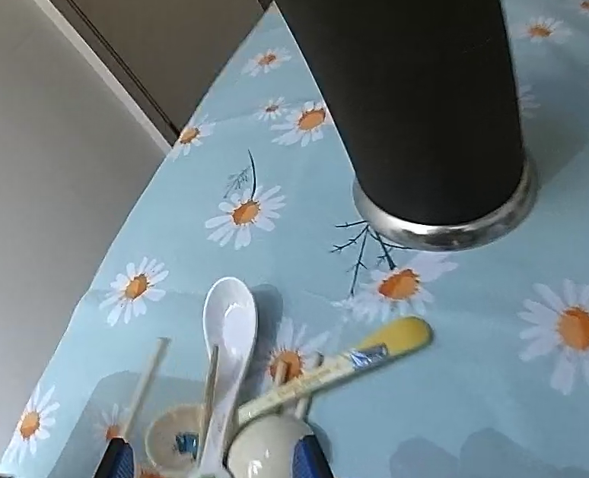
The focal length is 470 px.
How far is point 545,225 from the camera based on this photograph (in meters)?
0.240

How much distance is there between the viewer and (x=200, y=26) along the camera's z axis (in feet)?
4.482

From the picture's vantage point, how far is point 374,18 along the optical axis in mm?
172

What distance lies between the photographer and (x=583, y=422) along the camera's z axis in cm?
16.7

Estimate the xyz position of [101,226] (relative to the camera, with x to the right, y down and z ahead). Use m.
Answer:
(-0.689, -0.064, 1.595)

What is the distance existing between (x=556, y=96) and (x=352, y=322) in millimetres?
237

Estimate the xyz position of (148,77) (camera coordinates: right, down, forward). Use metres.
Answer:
(-0.500, -0.610, 1.580)

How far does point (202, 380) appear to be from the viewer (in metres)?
0.257

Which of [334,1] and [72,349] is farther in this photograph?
[72,349]

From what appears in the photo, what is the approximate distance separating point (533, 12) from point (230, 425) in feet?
1.529

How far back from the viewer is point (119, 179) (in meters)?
1.675

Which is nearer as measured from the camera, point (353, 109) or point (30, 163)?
point (353, 109)

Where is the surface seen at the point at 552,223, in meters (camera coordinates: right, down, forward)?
(0.148, -0.016, 0.239)

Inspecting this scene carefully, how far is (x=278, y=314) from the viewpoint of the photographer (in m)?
0.268

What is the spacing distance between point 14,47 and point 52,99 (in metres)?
0.239

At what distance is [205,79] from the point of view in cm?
154.7

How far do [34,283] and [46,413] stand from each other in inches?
48.45

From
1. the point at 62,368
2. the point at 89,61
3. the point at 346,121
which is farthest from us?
the point at 89,61

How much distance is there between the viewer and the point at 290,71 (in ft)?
1.521

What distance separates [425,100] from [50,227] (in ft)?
4.842

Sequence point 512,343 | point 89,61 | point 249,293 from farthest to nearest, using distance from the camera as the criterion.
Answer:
point 89,61
point 249,293
point 512,343

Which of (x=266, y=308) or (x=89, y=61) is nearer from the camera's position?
(x=266, y=308)

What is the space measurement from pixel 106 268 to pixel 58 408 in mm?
126
